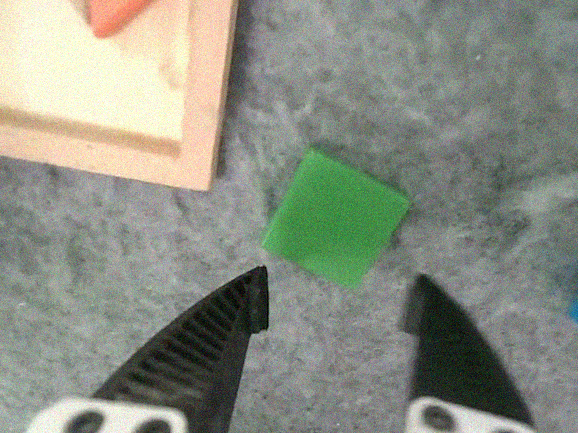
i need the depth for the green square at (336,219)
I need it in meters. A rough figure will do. 0.13 m
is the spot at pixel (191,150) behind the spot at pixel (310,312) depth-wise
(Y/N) N
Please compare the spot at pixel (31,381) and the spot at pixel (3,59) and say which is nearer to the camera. The spot at pixel (3,59)
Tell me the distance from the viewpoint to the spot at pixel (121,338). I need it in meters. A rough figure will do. 0.16 m
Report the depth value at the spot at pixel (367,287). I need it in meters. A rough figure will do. 0.15 m
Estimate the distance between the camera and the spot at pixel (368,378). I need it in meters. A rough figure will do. 0.16 m
